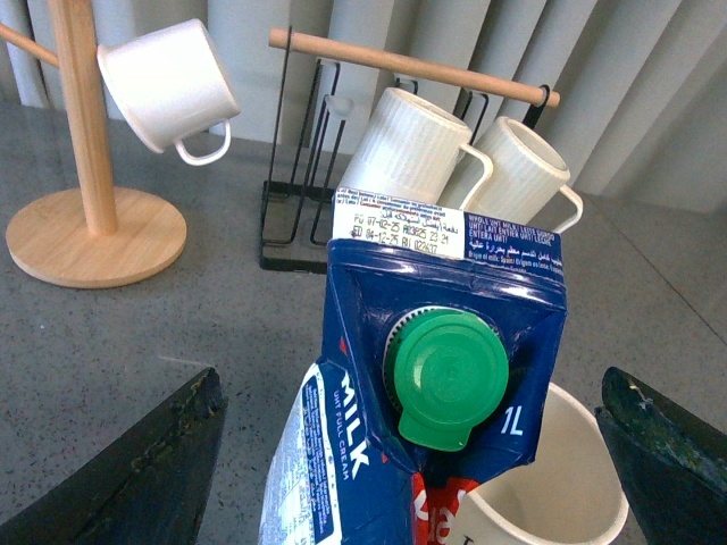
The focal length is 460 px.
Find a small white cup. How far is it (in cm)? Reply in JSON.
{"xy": [169, 86], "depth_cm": 28.8}
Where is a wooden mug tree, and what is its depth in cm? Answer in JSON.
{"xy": [91, 169], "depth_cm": 32.5}
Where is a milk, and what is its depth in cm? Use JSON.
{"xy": [443, 295], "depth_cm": 11.3}
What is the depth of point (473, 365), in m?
0.104
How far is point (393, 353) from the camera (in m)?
0.107
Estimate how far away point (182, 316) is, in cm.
33.5
